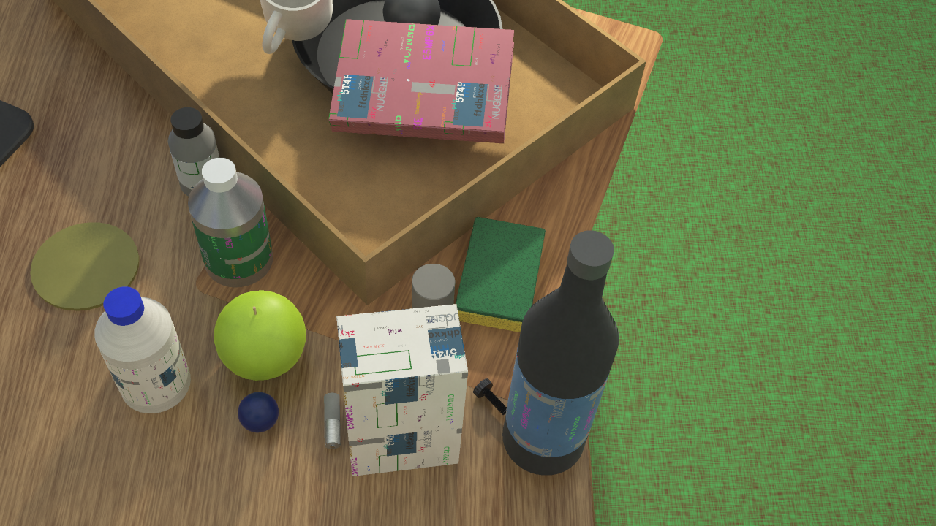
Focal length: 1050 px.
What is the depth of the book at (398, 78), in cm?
110.5
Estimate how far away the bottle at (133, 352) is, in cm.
85.7
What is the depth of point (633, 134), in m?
2.265
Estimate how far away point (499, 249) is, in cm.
104.8
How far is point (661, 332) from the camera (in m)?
1.985
